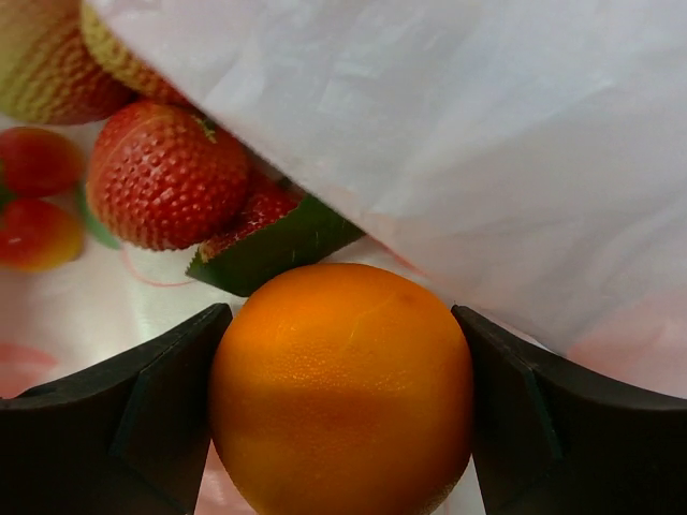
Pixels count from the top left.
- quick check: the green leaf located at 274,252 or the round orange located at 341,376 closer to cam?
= round orange
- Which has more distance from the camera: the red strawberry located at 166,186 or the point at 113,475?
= red strawberry located at 166,186
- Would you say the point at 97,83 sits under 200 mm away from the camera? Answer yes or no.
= yes
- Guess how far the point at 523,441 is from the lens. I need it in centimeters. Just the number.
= 9.0
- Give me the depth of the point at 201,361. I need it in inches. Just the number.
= 4.8
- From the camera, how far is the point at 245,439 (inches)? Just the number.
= 4.0
